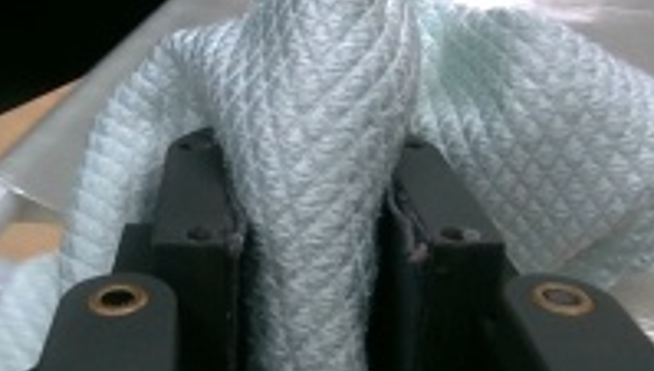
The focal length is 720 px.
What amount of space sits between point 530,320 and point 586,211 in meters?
0.04

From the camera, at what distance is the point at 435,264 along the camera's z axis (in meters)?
0.08

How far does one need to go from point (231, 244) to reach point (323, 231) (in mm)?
12

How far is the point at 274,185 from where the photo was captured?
0.270 ft

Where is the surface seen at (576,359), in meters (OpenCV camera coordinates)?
(0.021, 0.015, 0.065)

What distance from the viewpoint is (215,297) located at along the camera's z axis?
0.07m

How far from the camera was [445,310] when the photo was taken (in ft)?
0.25

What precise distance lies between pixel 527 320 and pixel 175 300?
33 mm

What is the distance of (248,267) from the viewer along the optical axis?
8.2cm

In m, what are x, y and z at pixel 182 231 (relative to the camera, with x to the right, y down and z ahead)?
(-0.015, 0.005, 0.075)

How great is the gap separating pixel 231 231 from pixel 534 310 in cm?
3.1

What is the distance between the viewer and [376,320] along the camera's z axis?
87 mm

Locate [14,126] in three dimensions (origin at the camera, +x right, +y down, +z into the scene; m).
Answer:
(-0.234, -0.044, 0.508)

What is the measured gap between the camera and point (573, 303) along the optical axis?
0.08 meters

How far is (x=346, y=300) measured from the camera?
82 mm

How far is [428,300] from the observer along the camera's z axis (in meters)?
0.08
